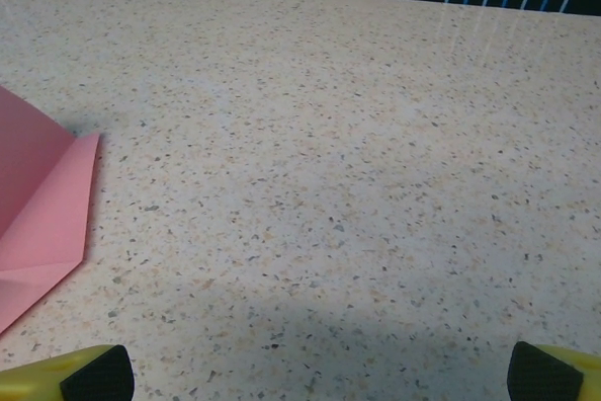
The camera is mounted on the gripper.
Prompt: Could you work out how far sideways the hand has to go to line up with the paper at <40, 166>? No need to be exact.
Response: 0.16 metres left

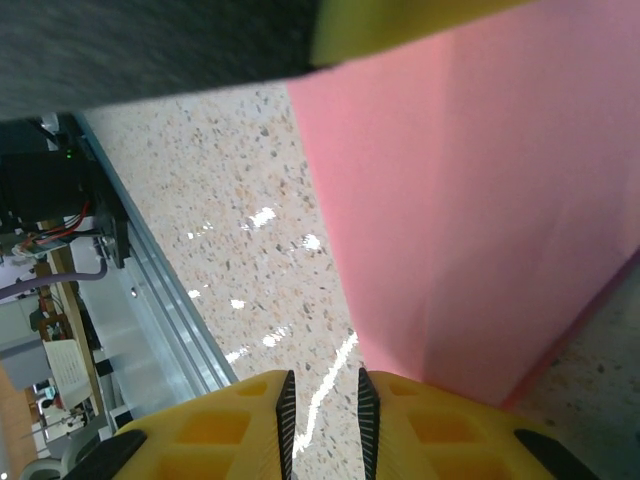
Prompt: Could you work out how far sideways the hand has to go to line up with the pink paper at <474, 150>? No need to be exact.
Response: 0.03 metres right

